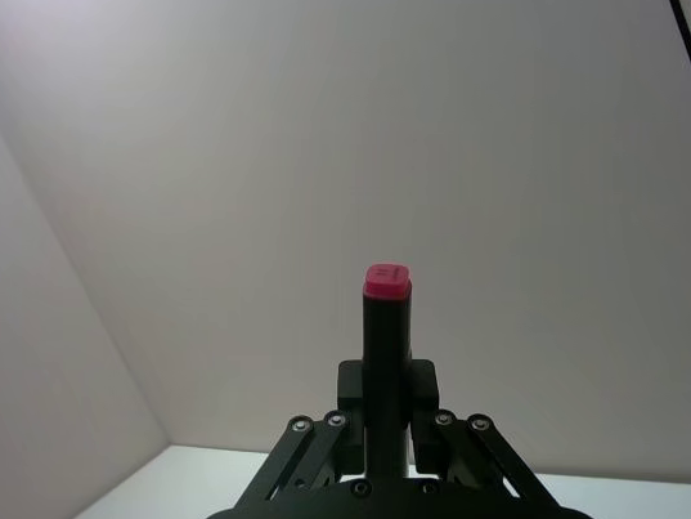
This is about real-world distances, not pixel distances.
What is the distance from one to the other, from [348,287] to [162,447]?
68.2 cm

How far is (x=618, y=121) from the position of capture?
31.4 centimetres

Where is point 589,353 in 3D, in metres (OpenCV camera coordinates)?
(0.190, 0.073, 0.387)

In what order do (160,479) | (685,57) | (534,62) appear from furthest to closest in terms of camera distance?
1. (160,479)
2. (534,62)
3. (685,57)

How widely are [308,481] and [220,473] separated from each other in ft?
2.291

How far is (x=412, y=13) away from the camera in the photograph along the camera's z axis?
367mm

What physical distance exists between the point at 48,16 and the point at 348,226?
0.507 metres

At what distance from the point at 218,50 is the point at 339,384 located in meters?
0.438

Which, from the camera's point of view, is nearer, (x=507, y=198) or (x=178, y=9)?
(x=507, y=198)

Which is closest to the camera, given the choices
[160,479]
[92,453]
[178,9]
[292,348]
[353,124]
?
[353,124]

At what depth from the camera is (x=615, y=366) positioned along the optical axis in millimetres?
379

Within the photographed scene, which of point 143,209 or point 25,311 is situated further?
point 25,311

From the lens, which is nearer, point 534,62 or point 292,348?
point 534,62

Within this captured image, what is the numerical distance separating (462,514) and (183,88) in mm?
546

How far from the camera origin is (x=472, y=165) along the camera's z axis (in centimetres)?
38.5

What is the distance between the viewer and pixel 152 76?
0.578m

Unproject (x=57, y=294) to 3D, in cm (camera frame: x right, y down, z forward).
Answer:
(-51.6, 6.2, 90.6)

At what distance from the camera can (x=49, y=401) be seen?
2.845ft

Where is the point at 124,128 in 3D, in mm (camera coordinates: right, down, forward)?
(-283, -168, 652)

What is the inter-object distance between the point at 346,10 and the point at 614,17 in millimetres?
195

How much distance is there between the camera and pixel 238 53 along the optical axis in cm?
48.5

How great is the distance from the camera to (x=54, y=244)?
3.016ft

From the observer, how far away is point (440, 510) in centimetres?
10.7
